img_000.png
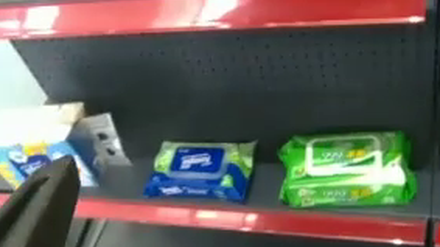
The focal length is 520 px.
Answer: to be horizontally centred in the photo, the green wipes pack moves left.
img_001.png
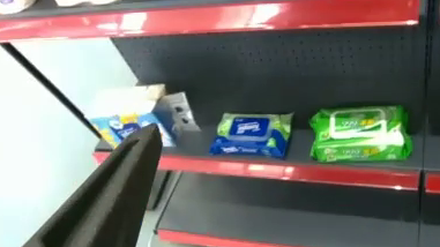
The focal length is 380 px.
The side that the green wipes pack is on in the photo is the right.
